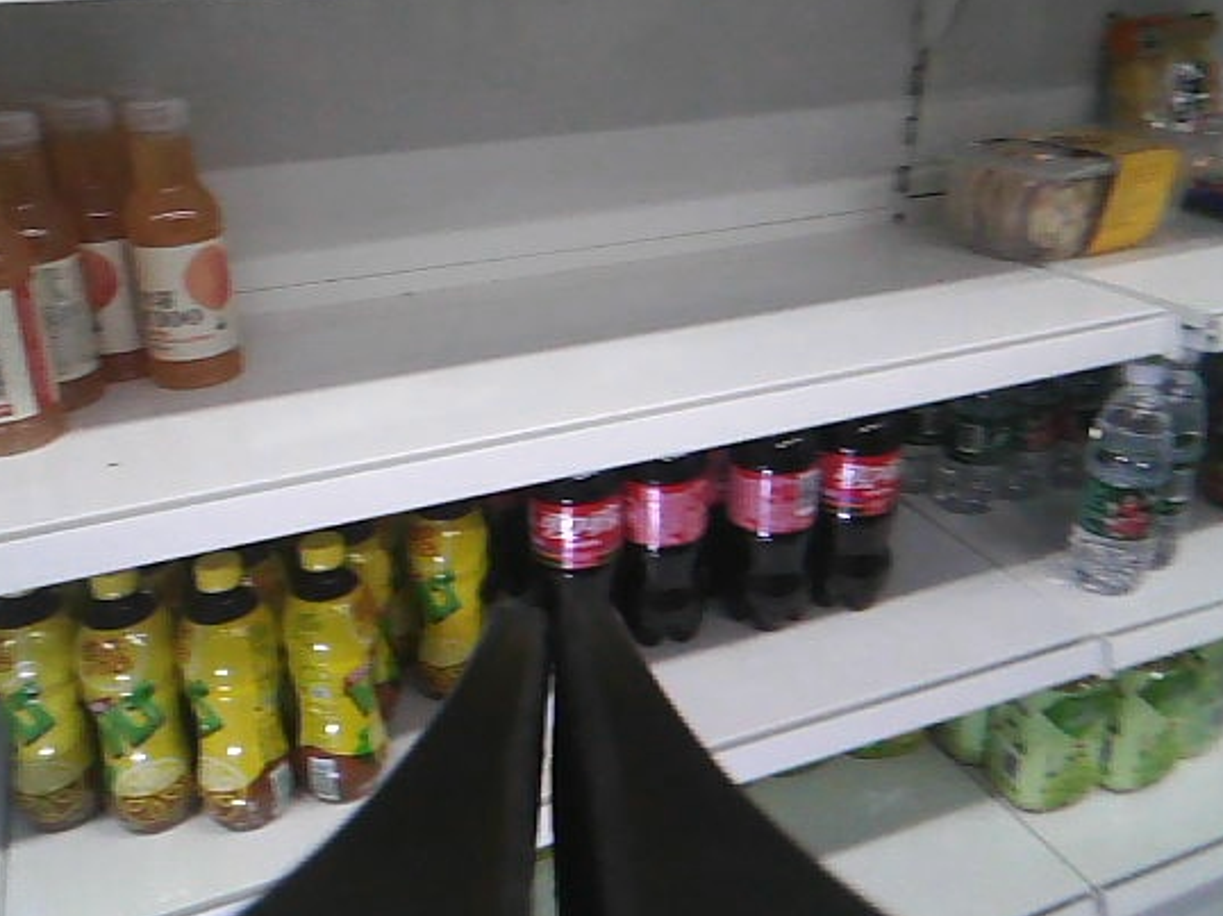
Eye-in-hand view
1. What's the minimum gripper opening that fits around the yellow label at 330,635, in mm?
roughly 55 mm
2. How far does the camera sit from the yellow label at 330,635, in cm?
roughly 77.9 cm
